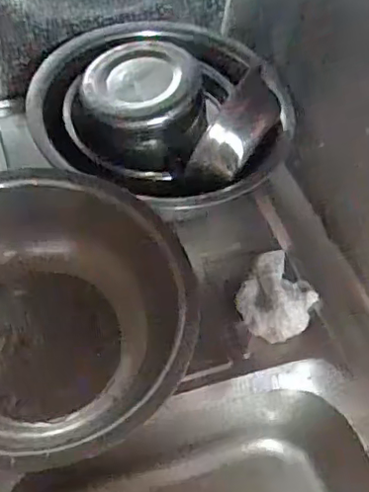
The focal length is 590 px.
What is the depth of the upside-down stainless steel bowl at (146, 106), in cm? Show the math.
Edges: (73, 106), (205, 106)
True span ≈ 17.1 cm
Span in pixels = 205 - 73 = 132 px
Distance = focal length * true span / span in pixels = 590 * 17.1 / 132 = 76.4 cm
